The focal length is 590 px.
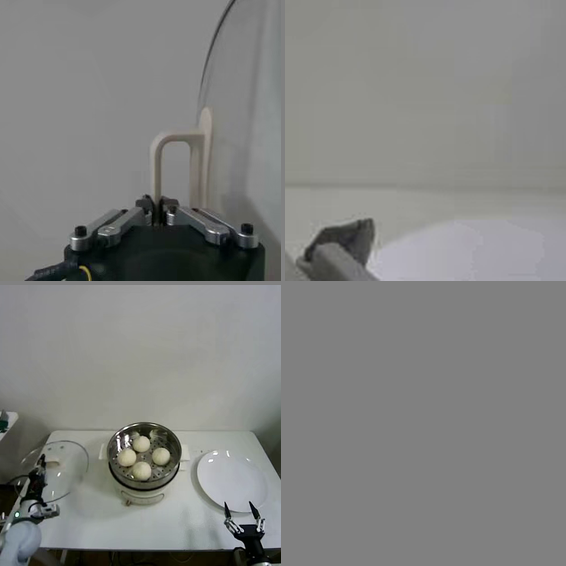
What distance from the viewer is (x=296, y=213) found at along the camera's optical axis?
65.8 cm

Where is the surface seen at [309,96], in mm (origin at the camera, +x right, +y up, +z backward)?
(-140, 55, -725)

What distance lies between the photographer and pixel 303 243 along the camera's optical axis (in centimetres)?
57.4

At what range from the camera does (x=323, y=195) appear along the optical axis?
71.1cm

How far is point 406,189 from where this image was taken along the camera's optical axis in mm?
738

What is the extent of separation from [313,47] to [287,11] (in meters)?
0.052

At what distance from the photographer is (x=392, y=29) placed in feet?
2.297

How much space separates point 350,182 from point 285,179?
81 millimetres

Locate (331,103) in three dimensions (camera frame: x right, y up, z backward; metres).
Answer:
(-0.114, 0.046, -0.726)

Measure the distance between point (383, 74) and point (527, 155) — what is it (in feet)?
0.665

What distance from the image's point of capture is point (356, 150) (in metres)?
0.738

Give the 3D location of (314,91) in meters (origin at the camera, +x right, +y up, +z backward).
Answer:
(-0.134, 0.061, -0.724)

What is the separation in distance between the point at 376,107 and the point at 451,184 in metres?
0.134

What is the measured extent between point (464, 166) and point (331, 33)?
229mm

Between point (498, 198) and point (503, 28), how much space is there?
20.5 centimetres

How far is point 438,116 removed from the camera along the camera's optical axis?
0.722 meters

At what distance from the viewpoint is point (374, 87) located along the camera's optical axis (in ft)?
2.356

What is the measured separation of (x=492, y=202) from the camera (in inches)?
27.46
